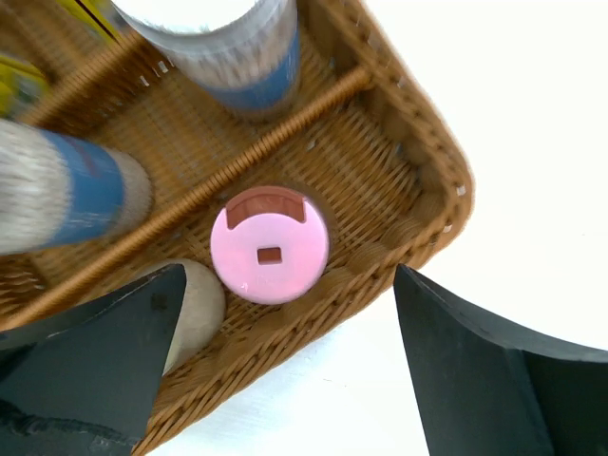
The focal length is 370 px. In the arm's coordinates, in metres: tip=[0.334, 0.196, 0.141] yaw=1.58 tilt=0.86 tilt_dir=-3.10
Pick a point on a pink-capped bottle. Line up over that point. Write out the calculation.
Pink-capped bottle: at (270, 246)
Going straight down, the gripper lands at: (288, 275)
Gap right in the image ≈ -0.007 m
Gap up in the image ≈ 0.011 m
Image right, in the arm's axes = (cos(yaw), sin(yaw)) = (cos(1.58), sin(1.58)) = (-0.009, 1.000)
Image up, in the arm's axes = (-sin(yaw), cos(yaw)) = (-1.000, -0.009)
Move = gap right × image right + gap up × image up = -0.007 × (-0.009, 1.000) + 0.011 × (-1.000, -0.009) = (-0.011, -0.007) m
Goal = tip + move = (0.334, 0.196) + (-0.011, -0.007) = (0.323, 0.189) m
Distance to move = √((-0.011)² + (-0.007)²) = 0.013 m
Lined up already (within 0.02 m)? 0.013 < 0.02, so yes
